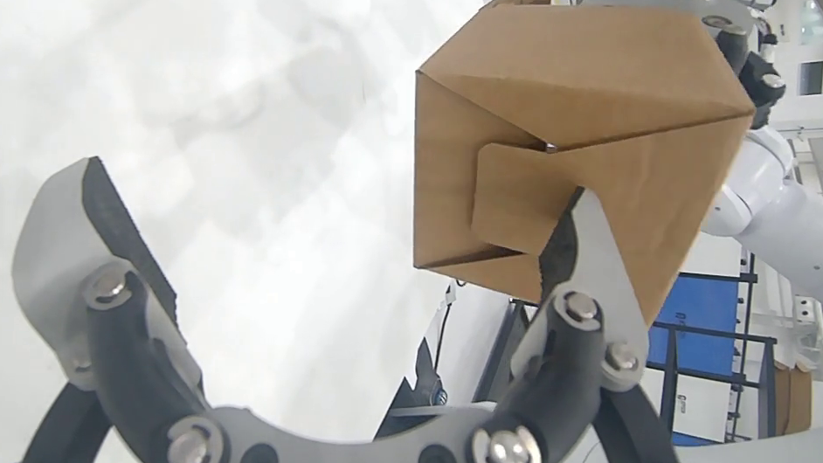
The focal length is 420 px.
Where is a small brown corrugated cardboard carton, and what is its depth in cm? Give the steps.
Pixel: (540, 100)
Opposite edges: (416, 117), (723, 180)
Size in the image = √((723 - 416)² + (180 - 117)²) = 313 px
True size ≈ 8.0 cm
Depth = focal length × true size / size in the image = 420 × 8.0 / 313 = 10.7 cm
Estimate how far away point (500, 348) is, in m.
2.06
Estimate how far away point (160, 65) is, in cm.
25.6
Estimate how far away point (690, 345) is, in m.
2.71
